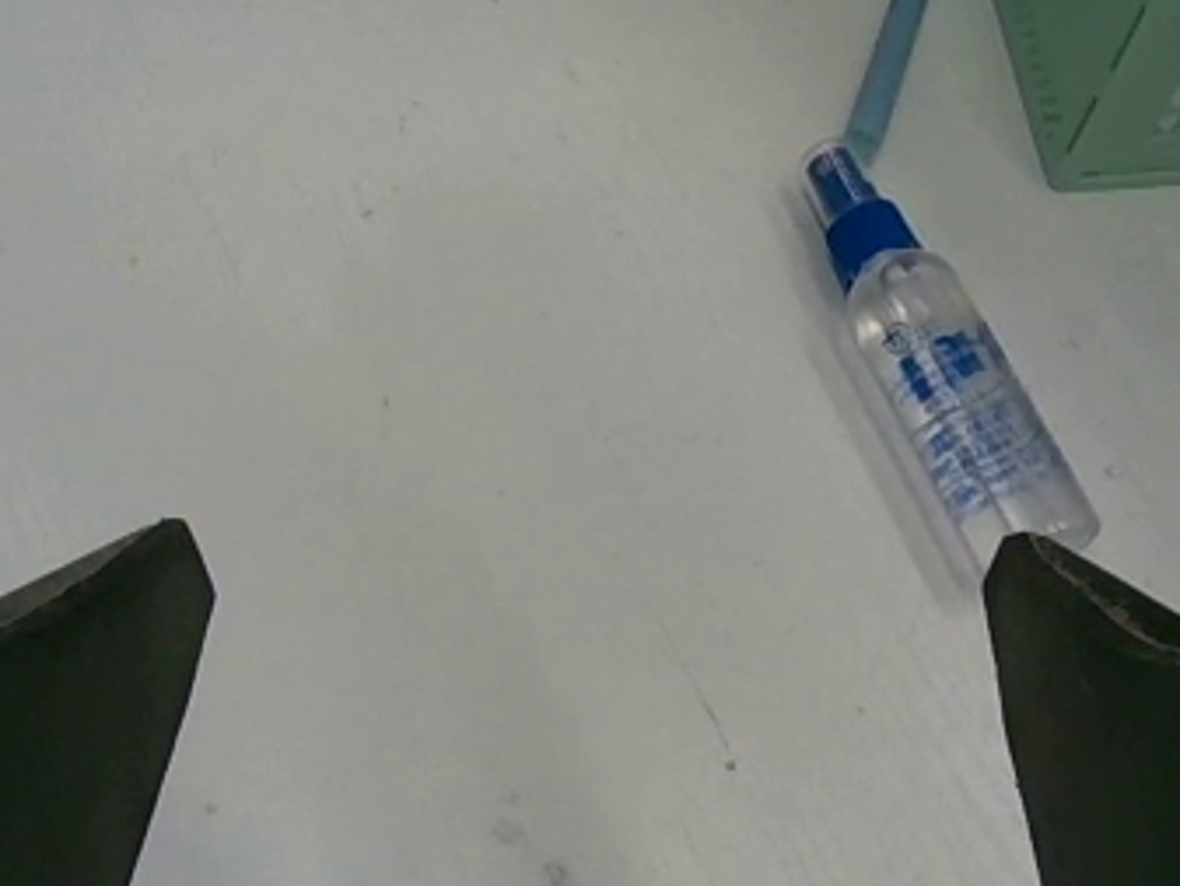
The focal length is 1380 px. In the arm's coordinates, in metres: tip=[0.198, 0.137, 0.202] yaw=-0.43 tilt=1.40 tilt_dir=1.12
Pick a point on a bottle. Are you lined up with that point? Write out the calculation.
Bottle: pixel (957, 407)
Spot straight below the gripper: (558, 882)
Gap right in the image: about 0.097 m
Gap up in the image: about 0.113 m
Image right, in the arm's axes = (cos(yaw), sin(yaw)) = (cos(-0.43), sin(-0.43)) = (0.909, -0.417)
Image up, in the arm's axes = (-sin(yaw), cos(yaw)) = (0.417, 0.909)
Move = gap right * image right + gap up * image up = 0.097 * (0.909, -0.417) + 0.113 * (0.417, 0.909) = (0.135, 0.062) m
Target = tip + move = (0.198, 0.137) + (0.135, 0.062) = (0.333, 0.199) m
Length of the move = sqrt(0.135^2 + 0.062^2) = 0.149 m
Lined up (within 0.02 m)? 0.149 >= 0.02, so no
